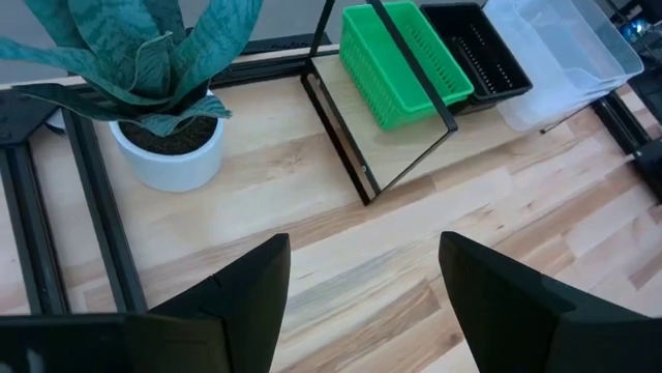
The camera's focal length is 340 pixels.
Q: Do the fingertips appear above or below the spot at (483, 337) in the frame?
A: above
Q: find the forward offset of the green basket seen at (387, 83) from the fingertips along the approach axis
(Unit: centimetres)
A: 28.9 cm
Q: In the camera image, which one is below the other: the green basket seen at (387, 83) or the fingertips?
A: the fingertips
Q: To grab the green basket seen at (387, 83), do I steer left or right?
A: right
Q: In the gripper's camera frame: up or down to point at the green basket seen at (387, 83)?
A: up
